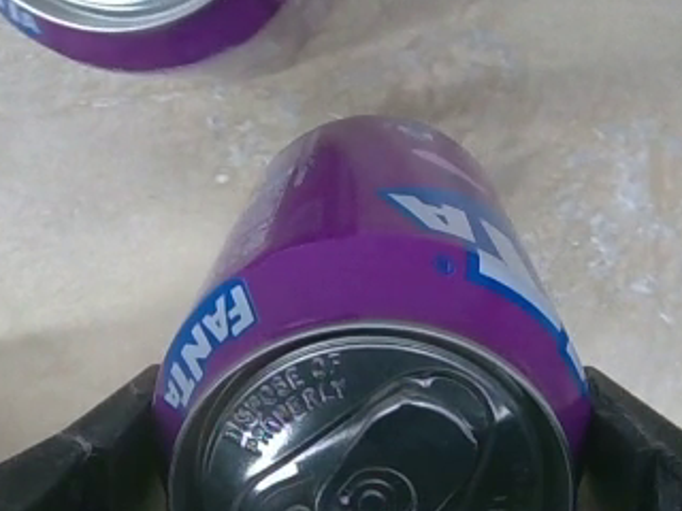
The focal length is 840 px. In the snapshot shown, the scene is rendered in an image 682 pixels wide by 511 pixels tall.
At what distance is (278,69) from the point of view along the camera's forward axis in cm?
24.6

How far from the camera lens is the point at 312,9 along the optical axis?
0.794 ft

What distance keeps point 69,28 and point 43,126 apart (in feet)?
0.401

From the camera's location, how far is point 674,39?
0.796 feet

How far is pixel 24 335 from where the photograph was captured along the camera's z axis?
0.261m

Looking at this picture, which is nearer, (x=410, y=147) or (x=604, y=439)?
(x=604, y=439)

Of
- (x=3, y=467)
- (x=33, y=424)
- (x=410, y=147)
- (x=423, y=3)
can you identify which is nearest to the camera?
(x=3, y=467)

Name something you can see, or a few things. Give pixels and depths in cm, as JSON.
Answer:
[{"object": "FANTA can", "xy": [365, 309], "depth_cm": 10.6}]

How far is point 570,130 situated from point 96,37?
154mm

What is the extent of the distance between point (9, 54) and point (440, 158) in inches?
5.64

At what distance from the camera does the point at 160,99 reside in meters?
0.248

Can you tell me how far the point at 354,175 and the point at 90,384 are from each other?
0.502ft

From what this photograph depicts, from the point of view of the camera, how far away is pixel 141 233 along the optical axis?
0.837ft

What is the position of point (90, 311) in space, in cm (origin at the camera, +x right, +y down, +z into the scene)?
(-7.7, 1.8, 26.0)

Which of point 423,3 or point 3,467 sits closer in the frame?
point 3,467

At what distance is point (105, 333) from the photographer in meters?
0.261

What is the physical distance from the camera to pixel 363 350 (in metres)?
0.106

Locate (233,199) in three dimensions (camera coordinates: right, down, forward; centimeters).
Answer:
(-3.2, -1.7, 25.3)
